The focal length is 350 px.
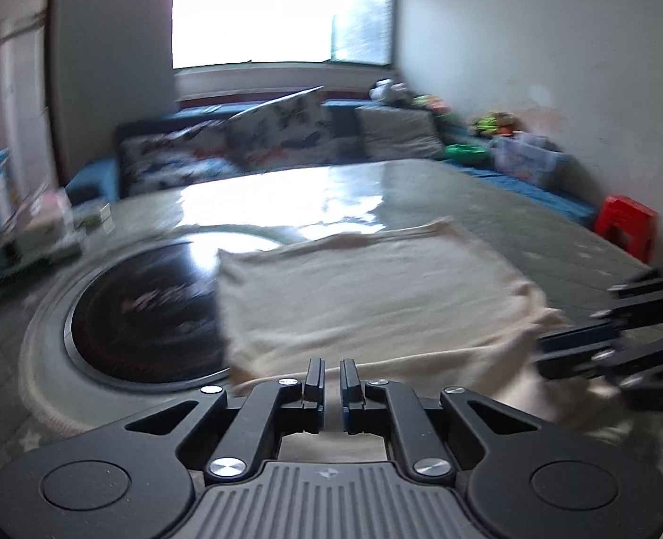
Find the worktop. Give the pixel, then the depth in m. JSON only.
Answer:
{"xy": [494, 195], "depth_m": 0.596}

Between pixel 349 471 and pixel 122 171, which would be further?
pixel 122 171

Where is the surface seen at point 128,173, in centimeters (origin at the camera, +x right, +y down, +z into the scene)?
(-105.6, -50.8, 156.8)

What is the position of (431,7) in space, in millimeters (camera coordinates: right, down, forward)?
(870, -2302, 2353)

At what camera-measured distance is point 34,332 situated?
0.776ft

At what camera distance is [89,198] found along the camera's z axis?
43.22 inches

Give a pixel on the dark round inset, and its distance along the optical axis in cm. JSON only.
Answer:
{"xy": [140, 313], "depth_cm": 27.8}

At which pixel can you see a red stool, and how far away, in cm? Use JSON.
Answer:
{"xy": [626, 228], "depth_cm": 129.1}

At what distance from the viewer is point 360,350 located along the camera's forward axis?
238mm

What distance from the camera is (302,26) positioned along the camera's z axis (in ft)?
8.303

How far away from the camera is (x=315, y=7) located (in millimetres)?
2477

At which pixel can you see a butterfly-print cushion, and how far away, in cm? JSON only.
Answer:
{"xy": [277, 134], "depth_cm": 193.5}

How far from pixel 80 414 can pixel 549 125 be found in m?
2.556

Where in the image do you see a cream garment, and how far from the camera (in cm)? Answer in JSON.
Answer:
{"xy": [366, 299], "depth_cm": 29.3}

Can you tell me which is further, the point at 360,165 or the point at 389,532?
the point at 360,165

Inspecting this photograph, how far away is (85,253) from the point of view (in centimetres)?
37.0

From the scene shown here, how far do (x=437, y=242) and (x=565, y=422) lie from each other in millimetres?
255

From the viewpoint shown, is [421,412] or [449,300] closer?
[421,412]

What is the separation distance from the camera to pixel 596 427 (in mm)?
166

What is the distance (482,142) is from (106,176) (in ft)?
7.538

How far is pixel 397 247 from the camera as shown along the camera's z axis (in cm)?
37.7

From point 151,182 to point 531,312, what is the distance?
66.48 inches
